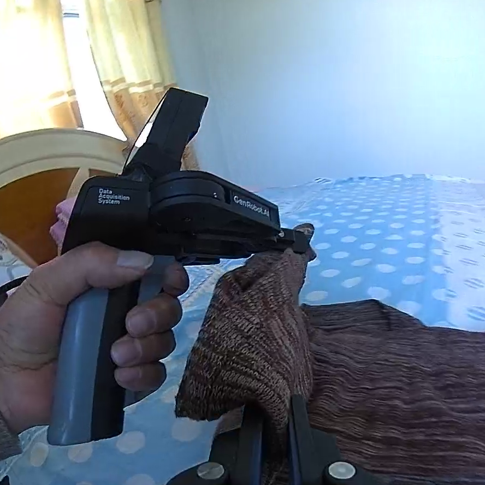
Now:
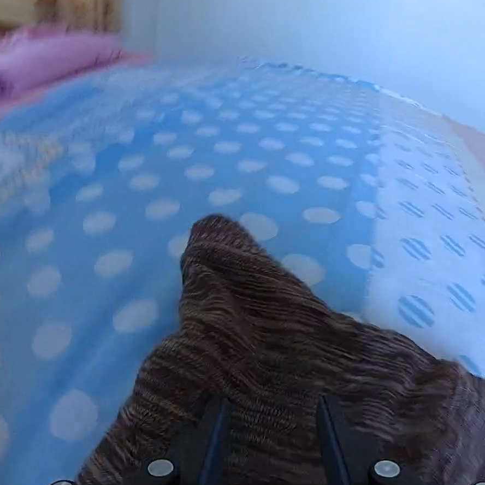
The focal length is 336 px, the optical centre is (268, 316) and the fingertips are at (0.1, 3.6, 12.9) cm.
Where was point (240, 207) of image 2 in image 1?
[364, 286]
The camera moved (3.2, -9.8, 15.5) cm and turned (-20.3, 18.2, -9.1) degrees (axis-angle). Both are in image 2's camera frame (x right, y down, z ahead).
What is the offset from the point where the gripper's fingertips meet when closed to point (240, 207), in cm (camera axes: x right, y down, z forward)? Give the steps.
Match in image 1: (364, 286)
Lens distortion: too large to triangulate
Estimated depth ≈ 28.1 cm
Right of the camera ≈ -2.5 cm
Down from the camera ≈ -9.5 cm
From the fingertips = (right, down, depth) - fingertips = (-2.5, -9.5, 28.1) - (0.1, 3.6, 12.9) = (-2.6, -13.1, 15.2) cm
Between the fingers? no
